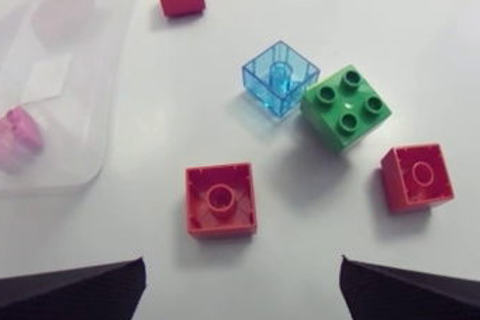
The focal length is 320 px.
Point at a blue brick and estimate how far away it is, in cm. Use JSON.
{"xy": [279, 74], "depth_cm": 16.9}
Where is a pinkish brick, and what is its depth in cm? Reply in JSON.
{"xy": [13, 140], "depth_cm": 17.2}
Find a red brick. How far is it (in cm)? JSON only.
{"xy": [223, 199], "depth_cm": 15.6}
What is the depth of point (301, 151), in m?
0.176
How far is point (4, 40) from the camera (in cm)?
22.9
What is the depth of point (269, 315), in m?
0.150
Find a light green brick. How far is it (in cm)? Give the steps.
Location: (349, 106)
Endpoints: (323, 80), (364, 136)
Apparent size = √((364 - 323)² + (136 - 80)²) = 69 px
Actual size ≈ 3.1 cm
Depth = focal length · actual size / apparent size = 320 · 3.1 / 69 = 14.4 cm
